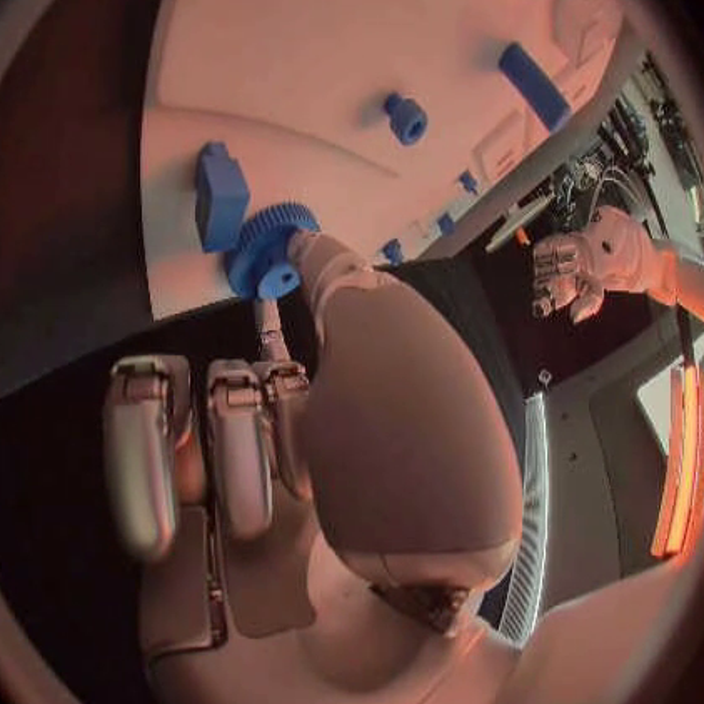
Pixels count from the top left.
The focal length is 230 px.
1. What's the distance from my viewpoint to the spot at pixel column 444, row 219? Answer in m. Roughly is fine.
0.26 m
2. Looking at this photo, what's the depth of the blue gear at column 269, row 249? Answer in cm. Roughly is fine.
11 cm
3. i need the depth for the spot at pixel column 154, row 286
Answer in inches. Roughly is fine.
3 in
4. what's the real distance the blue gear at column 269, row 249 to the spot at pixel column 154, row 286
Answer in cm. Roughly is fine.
6 cm
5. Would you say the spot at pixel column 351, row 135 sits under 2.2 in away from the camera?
no
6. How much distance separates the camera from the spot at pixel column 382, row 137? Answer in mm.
81 mm
